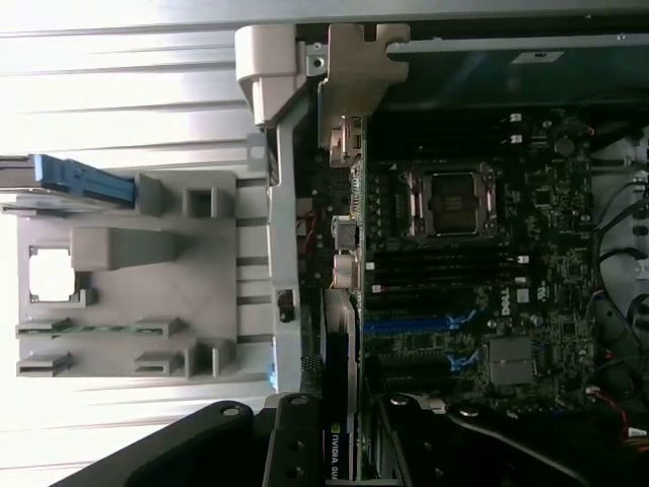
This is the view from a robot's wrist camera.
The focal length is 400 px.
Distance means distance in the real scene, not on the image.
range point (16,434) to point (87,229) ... 296 millimeters
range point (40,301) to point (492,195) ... 451 millimeters
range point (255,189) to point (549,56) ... 271 millimeters
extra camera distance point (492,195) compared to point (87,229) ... 129 millimeters
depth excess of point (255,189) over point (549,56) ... 127 millimeters
